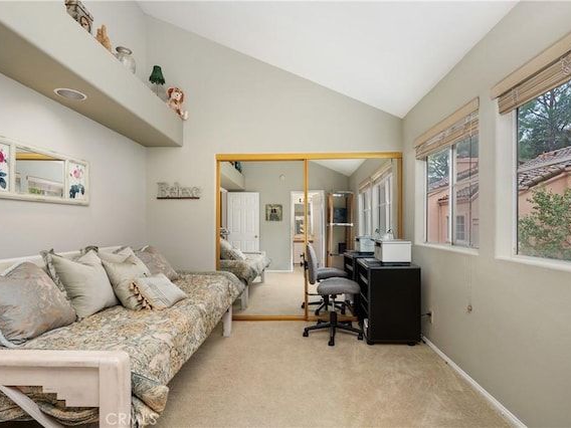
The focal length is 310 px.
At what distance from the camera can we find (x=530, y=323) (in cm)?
162

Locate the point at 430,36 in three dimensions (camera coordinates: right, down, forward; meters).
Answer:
(1.07, -1.31, 2.28)

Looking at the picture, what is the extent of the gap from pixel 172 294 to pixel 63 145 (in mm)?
1476

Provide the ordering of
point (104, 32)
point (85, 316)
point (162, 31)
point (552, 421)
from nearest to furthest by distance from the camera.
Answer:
point (552, 421), point (85, 316), point (104, 32), point (162, 31)

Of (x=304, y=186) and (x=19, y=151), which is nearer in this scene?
(x=19, y=151)

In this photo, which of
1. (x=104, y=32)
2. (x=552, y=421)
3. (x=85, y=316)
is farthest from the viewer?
(x=104, y=32)

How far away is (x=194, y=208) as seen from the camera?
3.85 meters

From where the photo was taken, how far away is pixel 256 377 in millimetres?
2351

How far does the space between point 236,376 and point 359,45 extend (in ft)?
9.45

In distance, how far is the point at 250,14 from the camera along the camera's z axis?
2.97m

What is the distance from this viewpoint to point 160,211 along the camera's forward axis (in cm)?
386

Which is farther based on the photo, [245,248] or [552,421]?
[245,248]

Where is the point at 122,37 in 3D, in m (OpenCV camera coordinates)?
(-1.71, -1.85, 3.32)

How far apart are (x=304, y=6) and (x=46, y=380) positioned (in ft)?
9.37

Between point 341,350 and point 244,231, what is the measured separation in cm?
191

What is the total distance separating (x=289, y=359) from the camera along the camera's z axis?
8.77 ft

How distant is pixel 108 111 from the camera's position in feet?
8.67

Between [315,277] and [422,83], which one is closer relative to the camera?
[422,83]

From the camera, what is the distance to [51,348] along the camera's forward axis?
154 centimetres

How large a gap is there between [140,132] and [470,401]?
359cm

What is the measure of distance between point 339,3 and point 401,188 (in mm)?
2167

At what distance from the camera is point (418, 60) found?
8.51 ft

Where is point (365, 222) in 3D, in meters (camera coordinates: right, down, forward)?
(1.01, 0.11, 3.89)
